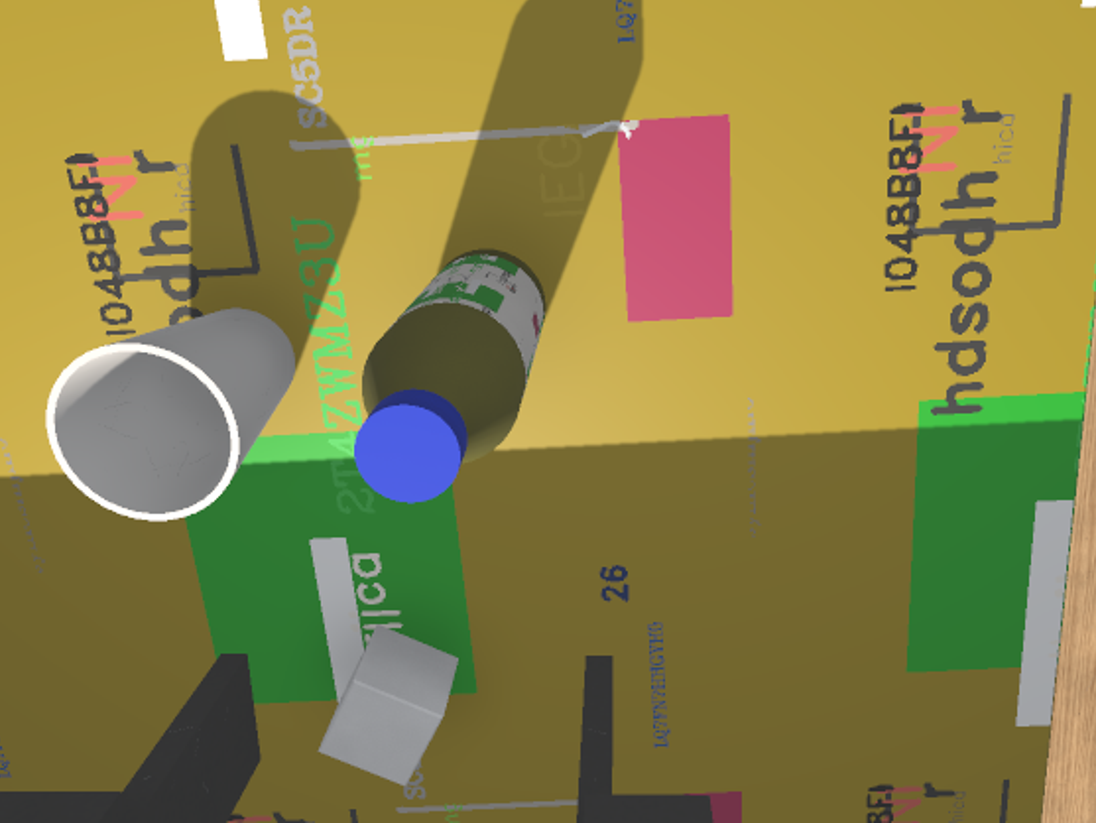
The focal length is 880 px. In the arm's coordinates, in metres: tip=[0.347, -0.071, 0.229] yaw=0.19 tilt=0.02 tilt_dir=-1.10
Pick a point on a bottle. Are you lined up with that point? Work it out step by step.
Bottle: at (449, 375)
Going straight down, the gripper lands at: (548, 284)
Gap right in the image ≈ -0.020 m
Gap up in the image ≈ 0.005 m (as if seen from straight overhead; perspective puts the point's pixel below the landing spot)
Image right, in the arm's axes = (cos(yaw), sin(yaw)) = (cos(0.19), sin(0.19)) = (0.982, 0.189)
Image up, in the arm's axes = (-sin(yaw), cos(yaw)) = (-0.189, 0.982)
Move = gap right * image right + gap up * image up = -0.020 * (0.982, 0.189) + 0.005 * (-0.189, 0.982) = (-0.021, 0.001) m
New position = tip + move = (0.347, -0.071) + (-0.021, 0.001) = (0.326, -0.070) m
Distance to move = sqrt((-0.021)^2 + 0.001^2) = 0.021 m
Lined up (within 0.02 m)? 0.021 >= 0.02, so no
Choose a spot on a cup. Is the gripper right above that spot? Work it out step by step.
Cup: at (166, 416)
Going straight down, the gripper lands at: (548, 284)
Gap right in the image ≈ -0.169 m
Gap up in the image ≈ -0.051 m
Image right, in the arm's axes = (cos(yaw), sin(yaw)) = (cos(0.19), sin(0.19)) = (0.982, 0.189)
Image up, in the arm's axes = (-sin(yaw), cos(yaw)) = (-0.189, 0.982)
Move = gap right * image right + gap up * image up = -0.169 * (0.982, 0.189) + (-0.051) * (-0.189, 0.982) = (-0.156, -0.082) m
New position = tip + move = (0.347, -0.071) + (-0.156, -0.082) = (0.191, -0.153) m
Distance to move = sqrt((-0.156)^2 + (-0.082)^2) = 0.176 m
Lined up (within 0.02 m)? 0.176 >= 0.02, so no
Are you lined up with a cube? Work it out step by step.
Cube: at (390, 705)
Going straight down, the gripper lands at: (548, 284)
Gap right in the image ≈ -0.077 m
Gap up in the image ≈ -0.195 m
Image right, in the arm's axes = (cos(yaw), sin(yaw)) = (cos(0.19), sin(0.19)) = (0.982, 0.189)
Image up, in the arm's axes = (-sin(yaw), cos(yaw)) = (-0.189, 0.982)
Move = gap right * image right + gap up * image up = -0.077 * (0.982, 0.189) + (-0.195) * (-0.189, 0.982) = (-0.039, -0.206) m
New position = tip + move = (0.347, -0.071) + (-0.039, -0.206) = (0.308, -0.277) m
Distance to move = sqrt((-0.039)^2 + (-0.206)^2) = 0.210 m
Lined up (within 0.02 m)? 0.210 >= 0.02, so no
